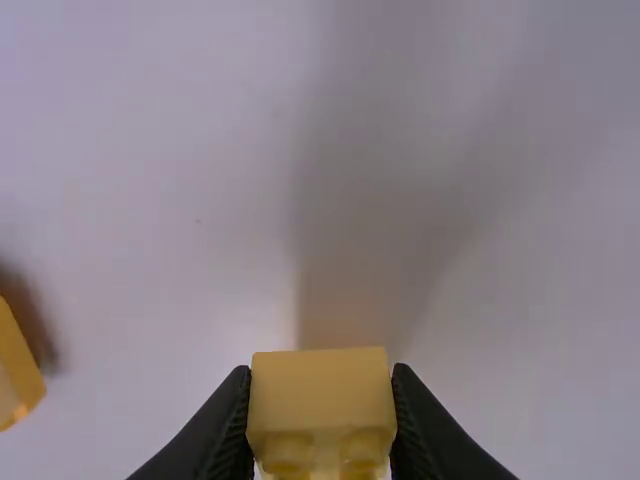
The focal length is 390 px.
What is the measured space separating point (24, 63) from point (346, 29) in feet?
0.242

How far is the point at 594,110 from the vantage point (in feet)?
0.265

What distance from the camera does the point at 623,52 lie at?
75 mm

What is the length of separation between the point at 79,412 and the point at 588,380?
0.190 metres

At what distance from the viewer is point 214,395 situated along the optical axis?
7.6 centimetres

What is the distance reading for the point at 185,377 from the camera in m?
0.141

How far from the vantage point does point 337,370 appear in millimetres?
89

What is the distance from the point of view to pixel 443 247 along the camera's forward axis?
0.333ft

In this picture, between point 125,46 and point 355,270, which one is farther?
point 355,270

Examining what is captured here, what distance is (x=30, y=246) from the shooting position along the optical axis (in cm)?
11.7

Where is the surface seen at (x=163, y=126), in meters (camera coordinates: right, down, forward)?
(-0.038, -0.028, 0.093)

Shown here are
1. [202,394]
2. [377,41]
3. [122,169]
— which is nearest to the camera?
[377,41]

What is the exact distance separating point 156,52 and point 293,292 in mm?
69

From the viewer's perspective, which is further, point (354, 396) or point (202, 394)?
point (202, 394)

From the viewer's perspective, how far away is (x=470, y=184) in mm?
92

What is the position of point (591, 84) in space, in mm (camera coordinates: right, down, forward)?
(55, -32, 78)

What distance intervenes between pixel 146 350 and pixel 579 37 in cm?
14.7
